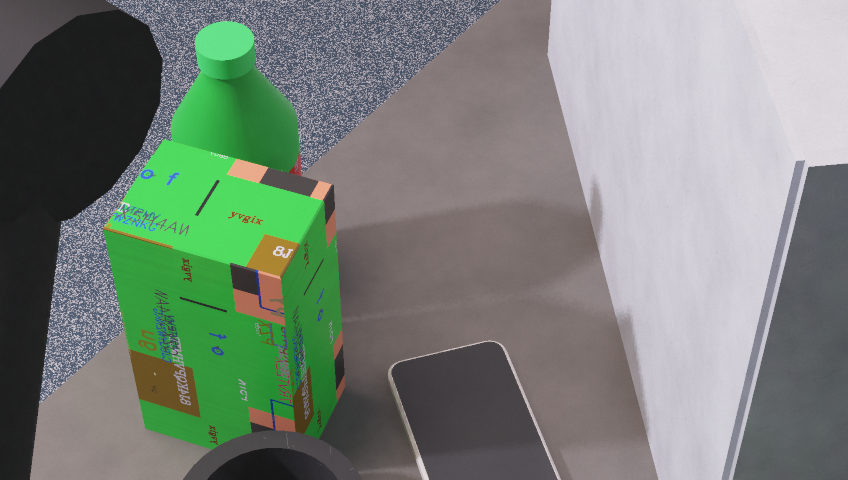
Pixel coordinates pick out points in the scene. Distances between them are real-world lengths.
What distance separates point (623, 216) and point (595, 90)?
0.09 m

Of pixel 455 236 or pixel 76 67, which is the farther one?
pixel 455 236

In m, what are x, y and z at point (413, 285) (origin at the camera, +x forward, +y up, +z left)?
(0.996, -0.027, 0.006)

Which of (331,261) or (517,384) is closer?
(331,261)

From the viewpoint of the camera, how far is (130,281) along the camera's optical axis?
828 millimetres

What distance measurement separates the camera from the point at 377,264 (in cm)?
100.7

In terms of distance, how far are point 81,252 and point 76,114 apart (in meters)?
1.70

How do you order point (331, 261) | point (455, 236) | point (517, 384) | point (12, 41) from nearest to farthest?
1. point (12, 41)
2. point (331, 261)
3. point (517, 384)
4. point (455, 236)

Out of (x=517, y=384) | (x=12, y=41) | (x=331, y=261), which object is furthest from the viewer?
(x=517, y=384)

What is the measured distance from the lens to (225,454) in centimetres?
85.7

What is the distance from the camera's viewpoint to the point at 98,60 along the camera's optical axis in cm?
44.5

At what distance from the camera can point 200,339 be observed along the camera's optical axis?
0.84 meters

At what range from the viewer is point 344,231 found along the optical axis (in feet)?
3.36

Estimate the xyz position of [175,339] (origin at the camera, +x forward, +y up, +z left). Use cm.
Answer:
(85.1, -5.1, 12.6)

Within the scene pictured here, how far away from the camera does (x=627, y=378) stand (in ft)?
3.12

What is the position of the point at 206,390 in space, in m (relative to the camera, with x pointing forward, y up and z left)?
(0.875, -0.079, 0.114)

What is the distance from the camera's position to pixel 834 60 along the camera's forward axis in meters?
0.65

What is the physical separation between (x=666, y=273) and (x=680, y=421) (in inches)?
2.93

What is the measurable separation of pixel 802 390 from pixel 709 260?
7.4 centimetres

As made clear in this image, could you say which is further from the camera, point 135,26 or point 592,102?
point 592,102

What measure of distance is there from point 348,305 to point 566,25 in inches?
9.04

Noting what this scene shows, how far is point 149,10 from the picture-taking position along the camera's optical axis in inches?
95.48

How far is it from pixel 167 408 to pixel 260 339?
0.347ft
